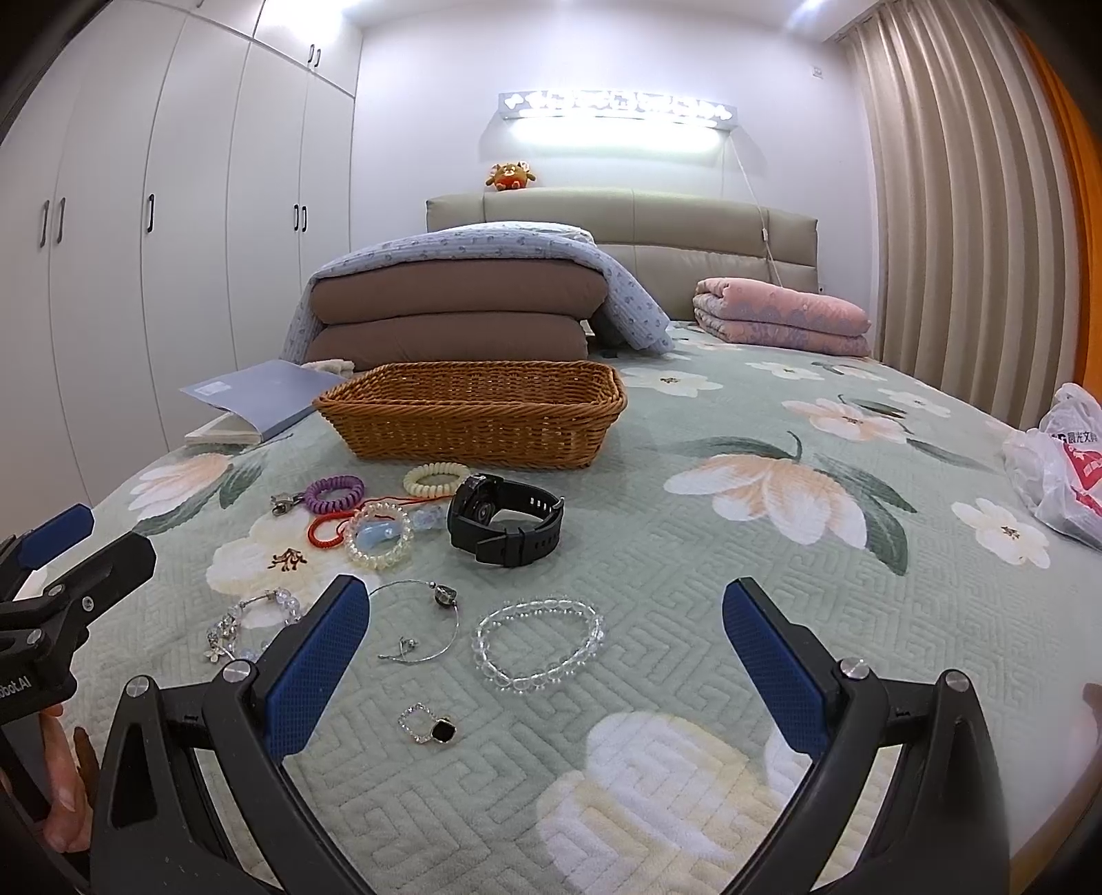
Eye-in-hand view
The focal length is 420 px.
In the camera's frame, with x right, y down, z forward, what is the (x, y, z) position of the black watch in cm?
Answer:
(-4.3, 2.5, 26.3)
